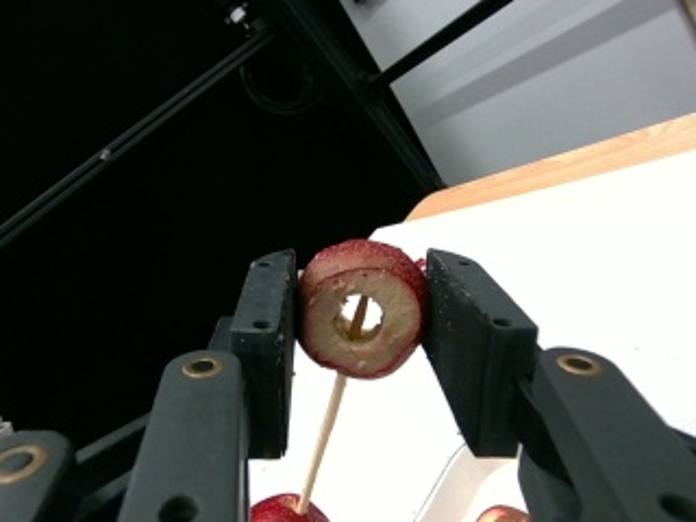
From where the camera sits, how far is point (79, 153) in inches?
45.10

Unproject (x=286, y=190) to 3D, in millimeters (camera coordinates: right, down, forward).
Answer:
(-200, -227, 1509)

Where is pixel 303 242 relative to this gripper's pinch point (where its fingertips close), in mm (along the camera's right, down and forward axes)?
(-148, -66, 1412)

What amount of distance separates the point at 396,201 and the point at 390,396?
147.7 centimetres

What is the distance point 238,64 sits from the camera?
1.425 m

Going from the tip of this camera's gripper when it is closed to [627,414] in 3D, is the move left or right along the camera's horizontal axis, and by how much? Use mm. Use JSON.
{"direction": "right", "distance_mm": 33}

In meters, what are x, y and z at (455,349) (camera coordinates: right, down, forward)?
(0.020, 0.016, 0.088)

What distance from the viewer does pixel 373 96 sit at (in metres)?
1.554

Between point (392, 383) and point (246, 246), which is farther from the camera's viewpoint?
point (246, 246)

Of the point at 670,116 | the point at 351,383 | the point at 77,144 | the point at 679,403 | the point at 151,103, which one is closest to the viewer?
the point at 679,403

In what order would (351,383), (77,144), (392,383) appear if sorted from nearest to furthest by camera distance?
(392,383), (351,383), (77,144)

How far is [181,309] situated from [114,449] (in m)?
1.294

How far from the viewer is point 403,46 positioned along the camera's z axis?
5.683 ft

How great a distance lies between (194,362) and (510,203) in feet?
1.413

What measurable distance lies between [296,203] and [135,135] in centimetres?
52.1

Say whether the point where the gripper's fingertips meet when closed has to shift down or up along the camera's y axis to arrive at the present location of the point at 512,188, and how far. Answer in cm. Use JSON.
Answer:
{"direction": "up", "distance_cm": 8.3}

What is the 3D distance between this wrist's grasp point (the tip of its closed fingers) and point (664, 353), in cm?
19.1

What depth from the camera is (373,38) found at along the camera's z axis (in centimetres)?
179.2

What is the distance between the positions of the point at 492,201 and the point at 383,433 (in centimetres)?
27.2

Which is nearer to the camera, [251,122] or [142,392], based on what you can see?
[142,392]

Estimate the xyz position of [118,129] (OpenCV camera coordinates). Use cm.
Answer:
(-60.6, -34.8, 120.8)

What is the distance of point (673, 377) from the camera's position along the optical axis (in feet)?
0.713

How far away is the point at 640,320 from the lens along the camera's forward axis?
253mm

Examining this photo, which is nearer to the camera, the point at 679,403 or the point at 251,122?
the point at 679,403

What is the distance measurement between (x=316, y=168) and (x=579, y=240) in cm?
130.5

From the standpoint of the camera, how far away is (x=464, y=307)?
8.4cm

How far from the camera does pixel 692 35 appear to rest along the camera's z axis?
1.278 m
